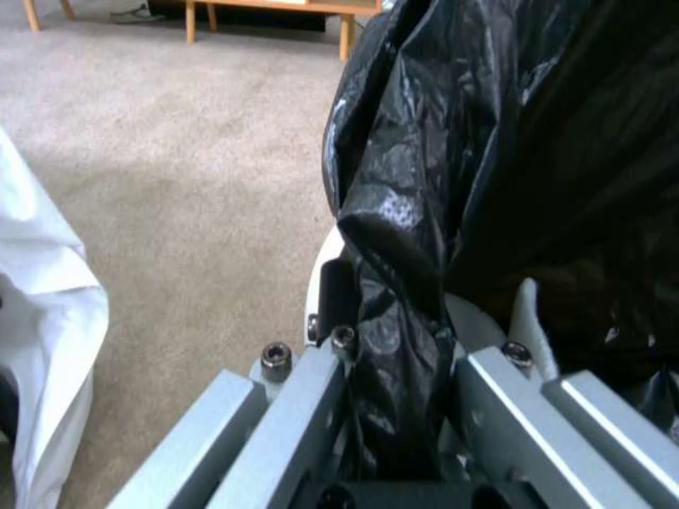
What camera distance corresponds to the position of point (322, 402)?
0.087 metres

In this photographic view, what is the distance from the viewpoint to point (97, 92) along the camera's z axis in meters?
1.137

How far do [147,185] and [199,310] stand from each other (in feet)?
1.211

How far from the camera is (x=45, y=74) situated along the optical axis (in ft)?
3.954

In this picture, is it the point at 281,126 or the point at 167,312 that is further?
the point at 281,126

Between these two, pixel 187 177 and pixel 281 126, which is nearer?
pixel 187 177

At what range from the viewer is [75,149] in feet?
2.958

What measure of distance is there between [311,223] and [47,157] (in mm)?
712

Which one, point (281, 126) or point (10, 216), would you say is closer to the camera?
point (10, 216)

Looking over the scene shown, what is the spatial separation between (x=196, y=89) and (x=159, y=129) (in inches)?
9.70

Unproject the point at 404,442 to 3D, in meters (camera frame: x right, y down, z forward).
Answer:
(0.018, 0.038, 0.093)

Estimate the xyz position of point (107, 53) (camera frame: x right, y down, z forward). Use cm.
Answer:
(-93.1, -60.6, 137.3)

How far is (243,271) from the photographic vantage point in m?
0.656

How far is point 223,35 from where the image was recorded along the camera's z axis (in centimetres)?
158.4

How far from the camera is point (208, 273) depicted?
649mm

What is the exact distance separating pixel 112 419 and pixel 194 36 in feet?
4.664

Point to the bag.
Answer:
[397,283]

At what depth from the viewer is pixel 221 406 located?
84 mm
